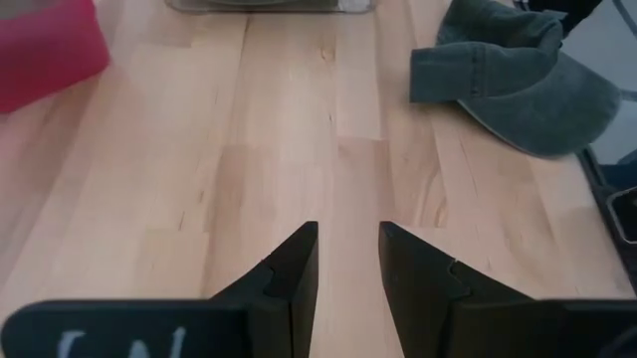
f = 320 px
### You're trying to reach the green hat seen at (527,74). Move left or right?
right

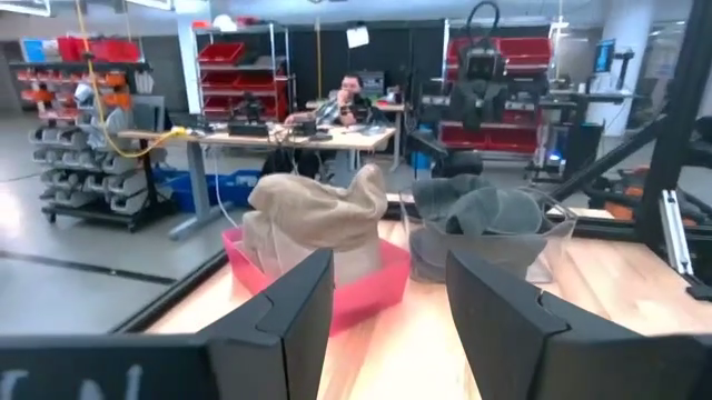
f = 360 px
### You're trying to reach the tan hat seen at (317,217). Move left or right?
left

